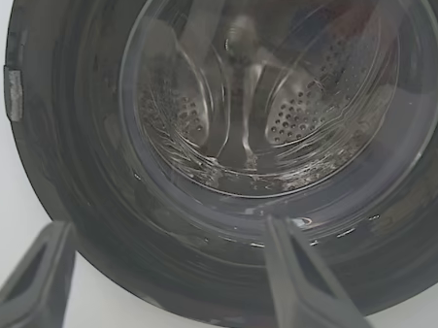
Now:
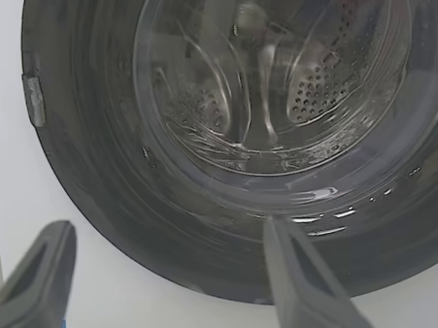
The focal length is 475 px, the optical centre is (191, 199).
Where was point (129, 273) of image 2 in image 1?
[87, 276]
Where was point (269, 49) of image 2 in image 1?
[256, 67]
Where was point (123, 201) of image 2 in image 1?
[91, 204]
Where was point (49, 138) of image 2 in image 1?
[23, 132]
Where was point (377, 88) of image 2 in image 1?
[357, 125]
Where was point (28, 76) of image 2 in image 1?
[10, 68]
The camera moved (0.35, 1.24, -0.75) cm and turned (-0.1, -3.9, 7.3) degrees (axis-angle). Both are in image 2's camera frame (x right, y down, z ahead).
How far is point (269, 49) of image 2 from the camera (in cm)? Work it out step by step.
In image 1: (256, 67)
Lens distortion: small
With the camera's turn undone = (256, 67) rotated by (0.1, 3.9, -7.3) degrees = (272, 55)
Parallax in y = 55 - 49 = 6 px, too small to triangulate
Depth by eye: about 48.2 cm
